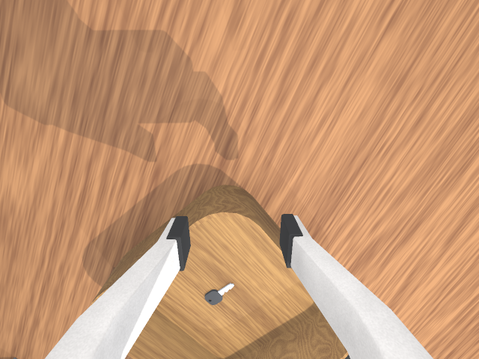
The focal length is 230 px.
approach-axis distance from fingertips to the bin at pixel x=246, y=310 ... 9.1 centimeters.
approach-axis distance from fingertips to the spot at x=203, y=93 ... 10.5 centimeters.
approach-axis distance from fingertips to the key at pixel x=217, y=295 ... 8.9 centimeters.
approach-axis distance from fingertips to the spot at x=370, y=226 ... 10.1 centimeters.
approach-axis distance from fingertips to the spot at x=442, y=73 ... 10.8 centimeters.
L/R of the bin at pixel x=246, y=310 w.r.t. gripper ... Right.
